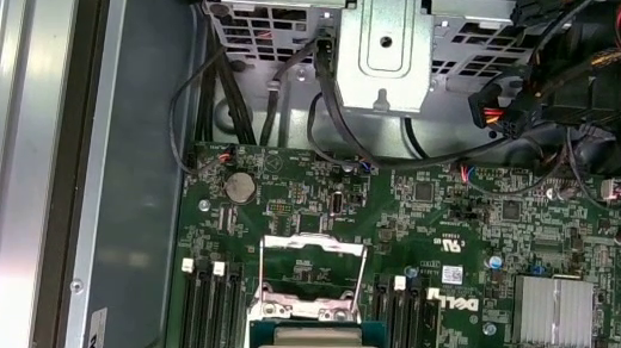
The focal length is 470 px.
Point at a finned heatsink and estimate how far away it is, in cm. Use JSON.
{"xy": [552, 311], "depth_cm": 29.7}
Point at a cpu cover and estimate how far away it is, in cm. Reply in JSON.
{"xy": [309, 241], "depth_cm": 31.7}
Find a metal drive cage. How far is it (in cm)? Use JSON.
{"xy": [385, 7], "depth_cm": 24.4}
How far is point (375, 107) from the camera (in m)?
0.241
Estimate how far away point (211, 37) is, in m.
0.338
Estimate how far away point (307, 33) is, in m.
0.283
